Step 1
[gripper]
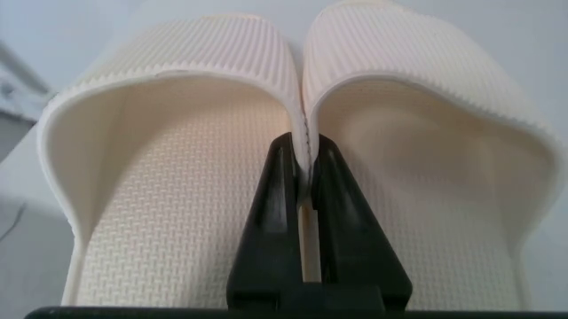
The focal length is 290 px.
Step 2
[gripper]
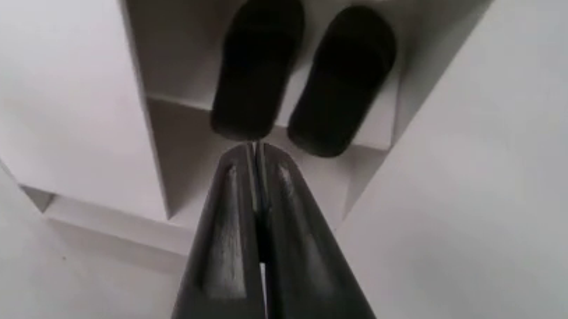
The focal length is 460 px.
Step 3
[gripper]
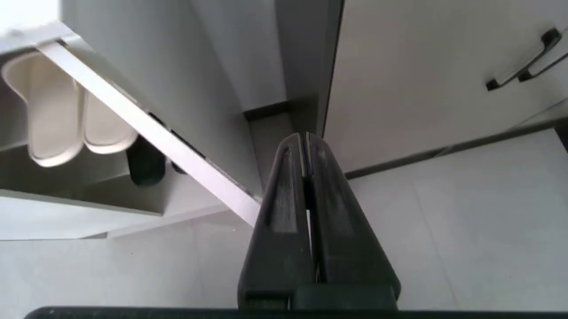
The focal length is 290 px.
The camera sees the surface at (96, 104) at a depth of 41.5 cm.
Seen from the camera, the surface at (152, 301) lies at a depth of 106.9 cm.
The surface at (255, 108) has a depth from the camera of 108.4 cm.
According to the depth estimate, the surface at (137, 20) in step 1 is 29.8 cm from the camera.
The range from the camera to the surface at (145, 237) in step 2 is 77.0 cm.
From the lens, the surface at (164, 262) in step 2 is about 77.2 cm away.
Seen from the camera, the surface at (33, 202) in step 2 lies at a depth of 79.6 cm.
